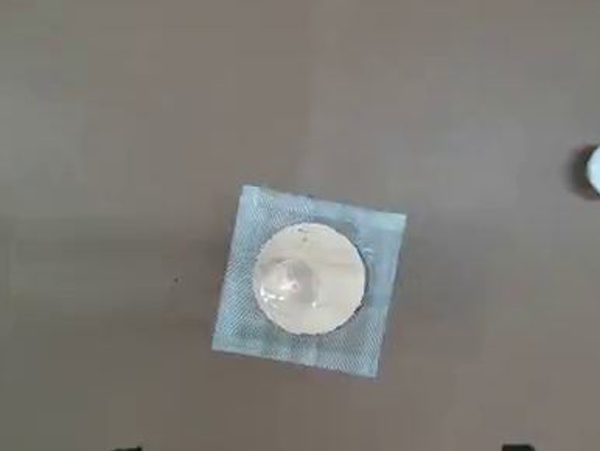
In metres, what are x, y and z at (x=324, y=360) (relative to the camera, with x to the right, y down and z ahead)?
(0.019, 0.101, 0.453)

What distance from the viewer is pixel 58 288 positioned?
612 mm

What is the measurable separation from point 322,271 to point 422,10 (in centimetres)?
28.0

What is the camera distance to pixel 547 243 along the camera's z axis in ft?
1.806

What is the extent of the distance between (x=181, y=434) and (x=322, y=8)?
0.434m

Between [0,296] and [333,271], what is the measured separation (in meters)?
0.363

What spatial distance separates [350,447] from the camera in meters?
0.579

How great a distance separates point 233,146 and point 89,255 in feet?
0.581

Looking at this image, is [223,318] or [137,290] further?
[137,290]

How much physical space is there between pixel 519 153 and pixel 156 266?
1.198 ft

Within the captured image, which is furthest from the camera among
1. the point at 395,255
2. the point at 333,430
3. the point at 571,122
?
the point at 333,430

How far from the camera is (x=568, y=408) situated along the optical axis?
55.1 centimetres

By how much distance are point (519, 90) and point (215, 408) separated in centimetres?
42.3

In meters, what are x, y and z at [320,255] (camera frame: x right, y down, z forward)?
(0.016, 0.023, 0.447)

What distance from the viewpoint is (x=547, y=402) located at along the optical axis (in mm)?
554

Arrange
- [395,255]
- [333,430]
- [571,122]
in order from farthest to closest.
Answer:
[333,430] > [571,122] > [395,255]

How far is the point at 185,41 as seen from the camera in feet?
1.936

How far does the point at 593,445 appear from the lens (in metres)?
0.549

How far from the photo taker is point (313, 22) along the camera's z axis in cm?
57.4

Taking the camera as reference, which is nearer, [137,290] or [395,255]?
[395,255]

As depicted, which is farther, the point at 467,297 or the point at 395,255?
the point at 467,297

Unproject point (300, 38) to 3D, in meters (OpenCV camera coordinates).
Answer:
(0.002, -0.177, 0.576)

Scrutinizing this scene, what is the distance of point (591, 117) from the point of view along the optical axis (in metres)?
0.542
